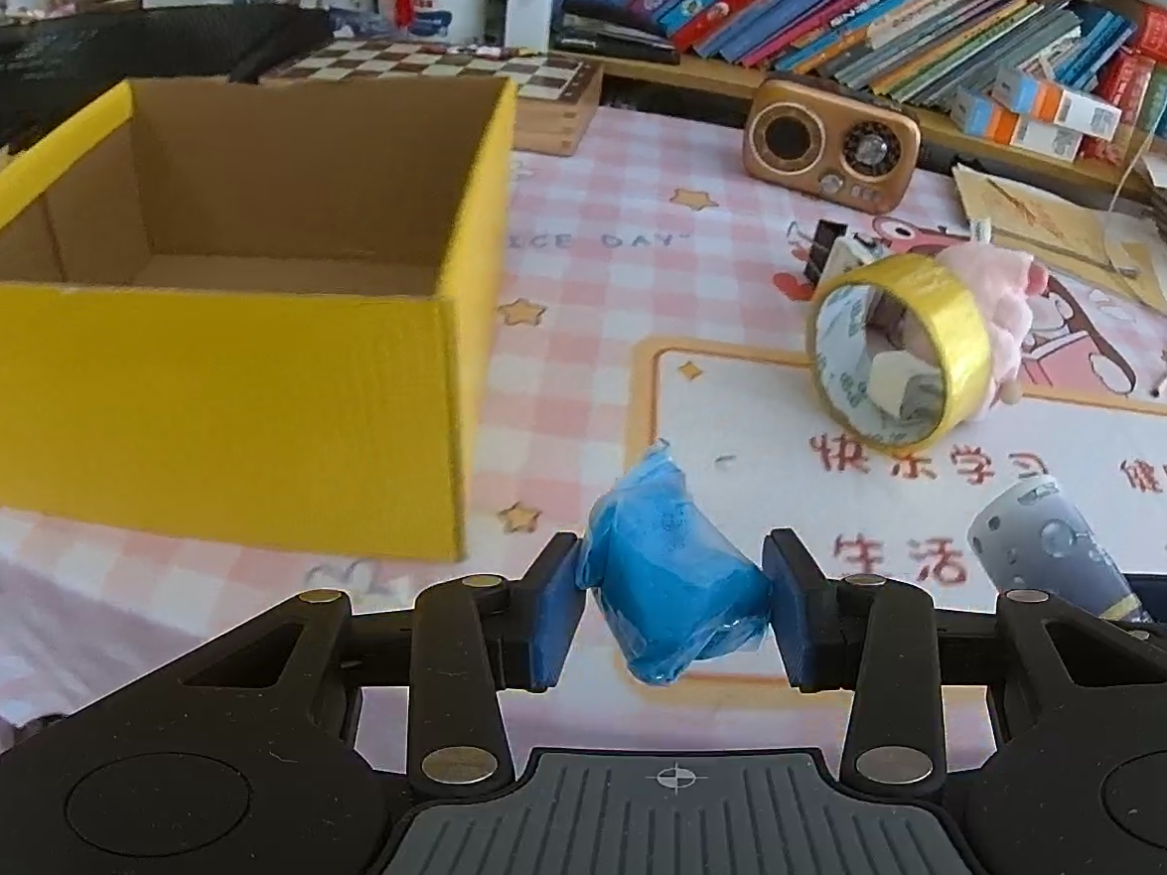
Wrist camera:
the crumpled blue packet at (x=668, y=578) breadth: 27 mm.
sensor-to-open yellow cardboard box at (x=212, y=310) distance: 177 mm.
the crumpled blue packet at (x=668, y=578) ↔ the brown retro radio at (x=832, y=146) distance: 482 mm.
